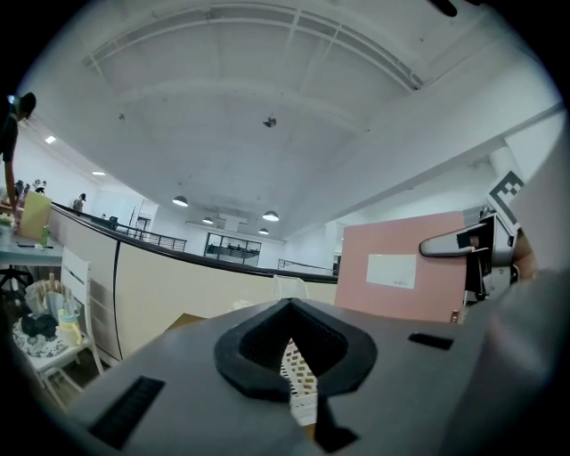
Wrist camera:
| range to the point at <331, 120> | 2.0 metres |
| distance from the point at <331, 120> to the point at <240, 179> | 3.2 metres |
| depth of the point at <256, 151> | 3.1 metres |
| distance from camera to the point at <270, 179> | 4.1 metres |
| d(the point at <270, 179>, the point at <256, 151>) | 1.1 metres |
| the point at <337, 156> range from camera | 2.7 metres |
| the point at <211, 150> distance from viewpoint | 3.0 metres |
